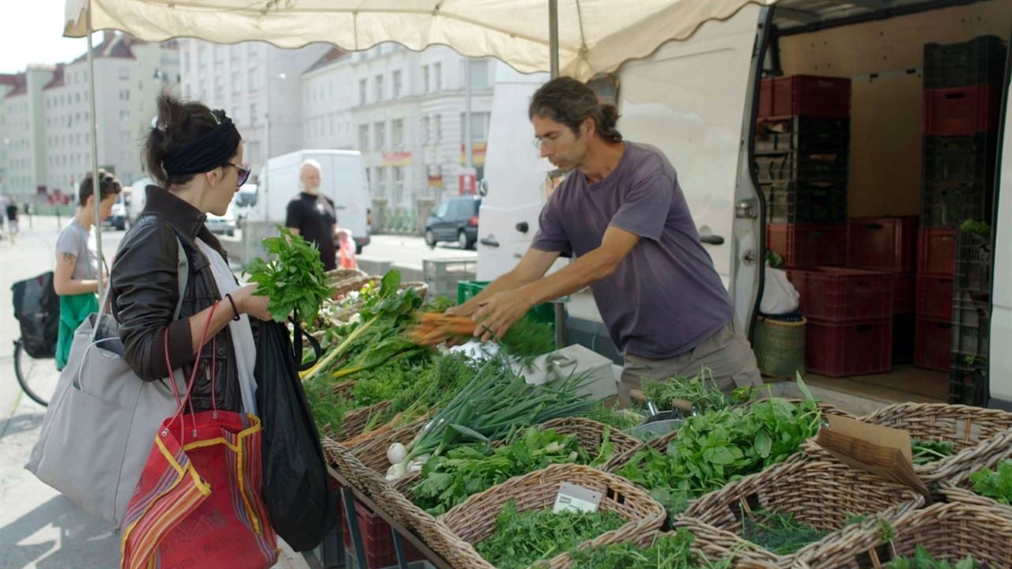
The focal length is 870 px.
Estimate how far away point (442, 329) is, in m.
3.252
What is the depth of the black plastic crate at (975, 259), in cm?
523.0
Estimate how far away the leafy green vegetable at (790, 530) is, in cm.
219.1
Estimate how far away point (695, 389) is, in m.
2.994
